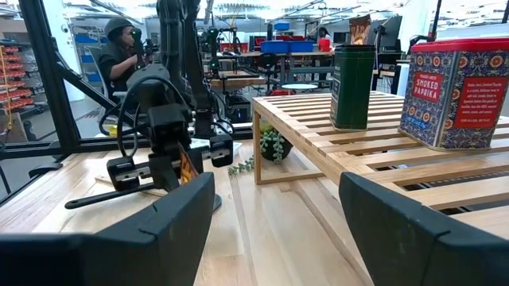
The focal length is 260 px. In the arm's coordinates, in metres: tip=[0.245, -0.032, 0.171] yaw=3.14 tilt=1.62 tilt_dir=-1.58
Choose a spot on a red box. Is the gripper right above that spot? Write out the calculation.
Red box: pixel (453, 91)
Where the gripper would land: below the image
Gap right in the image: about 0.137 m
Gap up in the image: about 0.095 m
Image right, in the arm's axes = (cos(yaw), sin(yaw)) = (cos(3.14), sin(3.14)) = (-1.000, 0.002)
Image up, in the arm's axes = (-sin(yaw), cos(yaw)) = (-0.002, -1.000)
Move = gap right * image right + gap up * image up = 0.137 * (-1.000, 0.002) + 0.095 * (-0.002, -1.000) = (-0.137, -0.095) m
Goal = tip + move = (0.245, -0.032) + (-0.137, -0.095) = (0.108, -0.127) m
Length of the move = sqrt((-0.137)^2 + (-0.095)^2) = 0.167 m
Lined up (within 0.02 m)? 0.167 >= 0.02, so no
